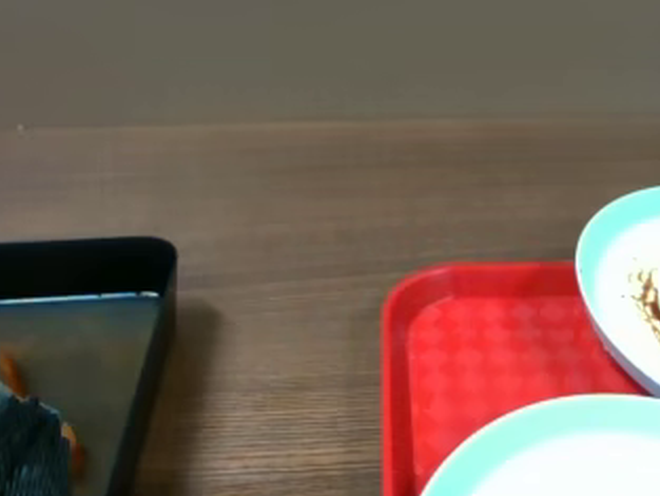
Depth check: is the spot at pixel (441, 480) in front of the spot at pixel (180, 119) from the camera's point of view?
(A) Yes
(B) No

A

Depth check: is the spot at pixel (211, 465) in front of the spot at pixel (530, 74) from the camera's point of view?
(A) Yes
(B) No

A

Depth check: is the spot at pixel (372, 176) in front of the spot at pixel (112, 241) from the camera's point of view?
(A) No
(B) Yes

A

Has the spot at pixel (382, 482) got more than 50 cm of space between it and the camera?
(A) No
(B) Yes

A

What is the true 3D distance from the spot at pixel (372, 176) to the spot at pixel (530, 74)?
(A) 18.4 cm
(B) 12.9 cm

A

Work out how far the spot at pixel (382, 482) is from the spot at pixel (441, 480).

2.4 cm.

